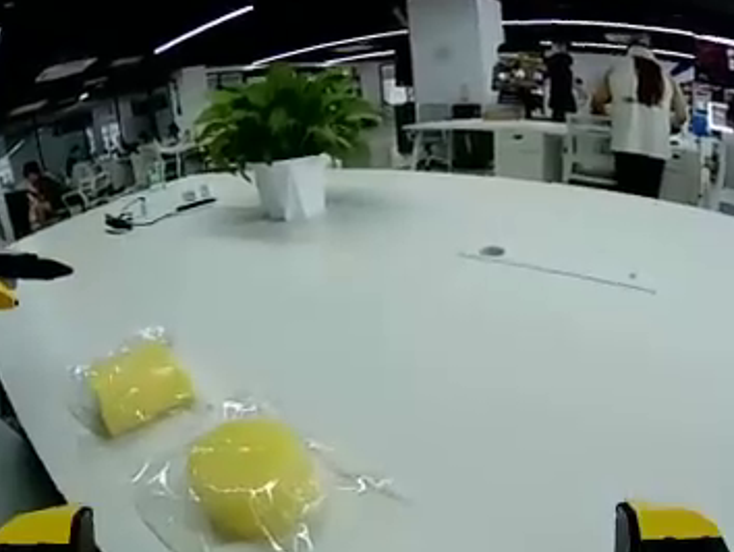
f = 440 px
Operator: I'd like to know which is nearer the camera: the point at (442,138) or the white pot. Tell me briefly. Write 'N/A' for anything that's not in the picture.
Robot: Should be the white pot.
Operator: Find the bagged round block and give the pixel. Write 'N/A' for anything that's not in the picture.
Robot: (247,478)
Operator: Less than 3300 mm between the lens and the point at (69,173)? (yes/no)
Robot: no
